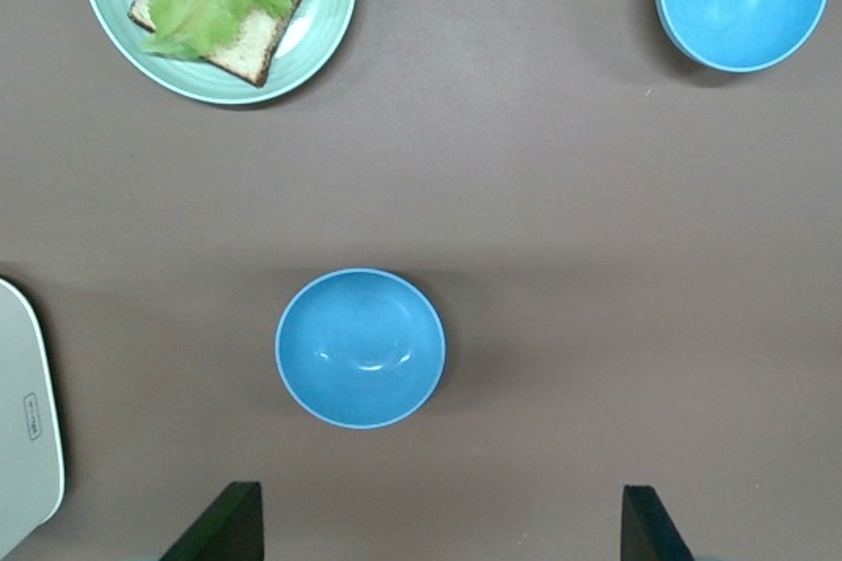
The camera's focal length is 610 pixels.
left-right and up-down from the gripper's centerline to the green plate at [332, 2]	left 10.8 centimetres; up 24.1 centimetres
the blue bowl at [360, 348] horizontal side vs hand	left
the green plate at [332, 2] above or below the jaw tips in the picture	above
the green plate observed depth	47.1 centimetres
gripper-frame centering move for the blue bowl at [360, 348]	left 9.8 centimetres; down 3.9 centimetres
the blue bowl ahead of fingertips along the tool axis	36.3 centimetres
